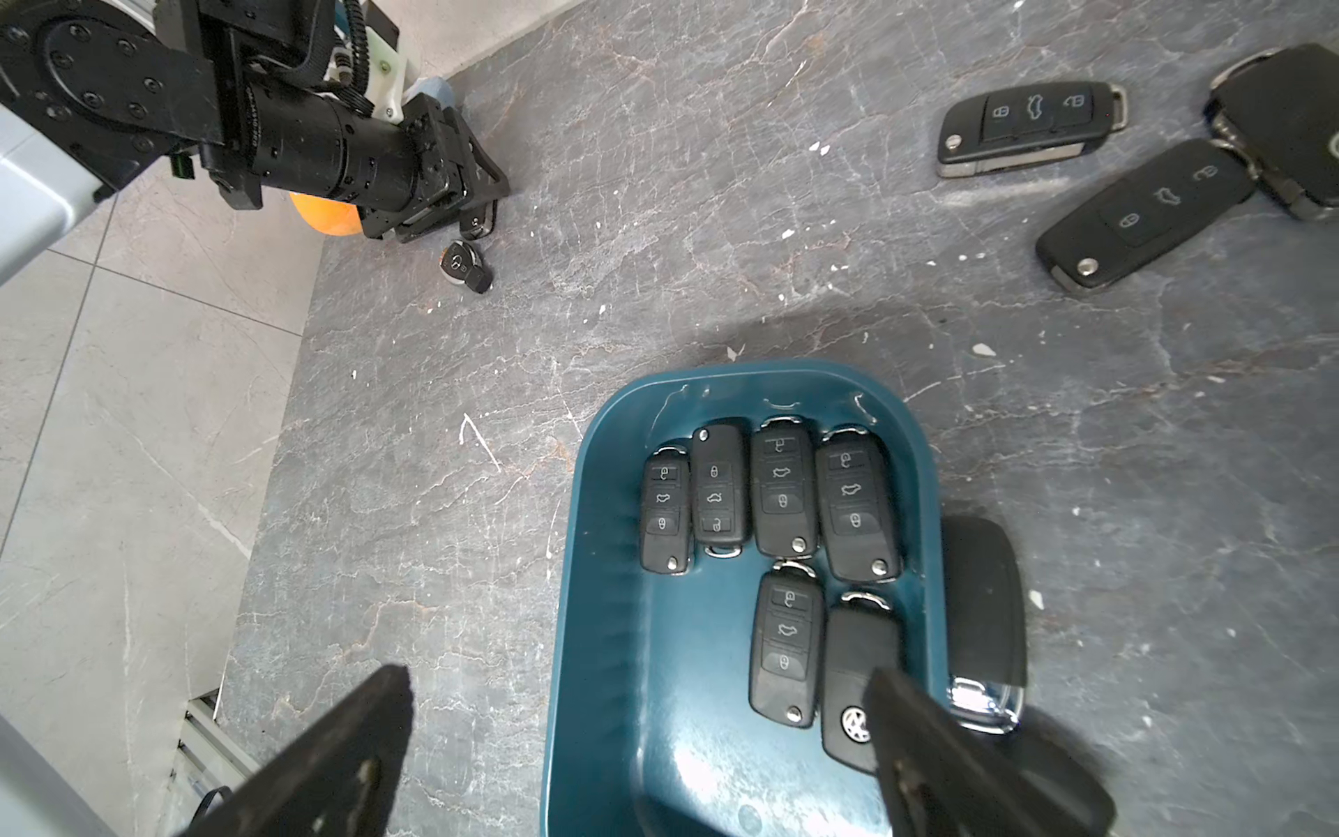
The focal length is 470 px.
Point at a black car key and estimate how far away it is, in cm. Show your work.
Position in the image: (1039, 123)
Opposite edges: (1024, 86), (1037, 163)
Size in the image = sqrt((1037 - 1024)^2 + (163 - 86)^2) = 78 px
True size: about 3.5 cm
Depth = focal length * true size / size in the image = 470 * 3.5 / 78 = 21.1 cm
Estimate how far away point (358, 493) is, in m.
0.47
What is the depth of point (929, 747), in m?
0.07
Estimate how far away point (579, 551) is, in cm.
24.8
